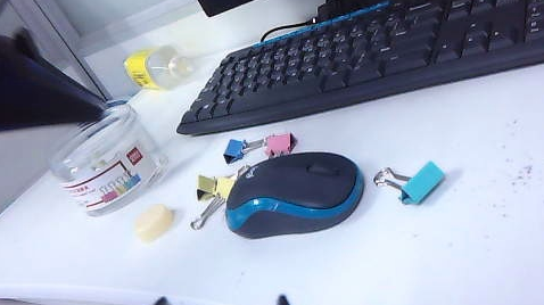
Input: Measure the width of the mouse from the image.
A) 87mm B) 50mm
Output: B) 50mm
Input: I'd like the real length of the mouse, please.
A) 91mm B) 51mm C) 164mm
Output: A) 91mm
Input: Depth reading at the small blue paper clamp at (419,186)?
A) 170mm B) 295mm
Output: B) 295mm
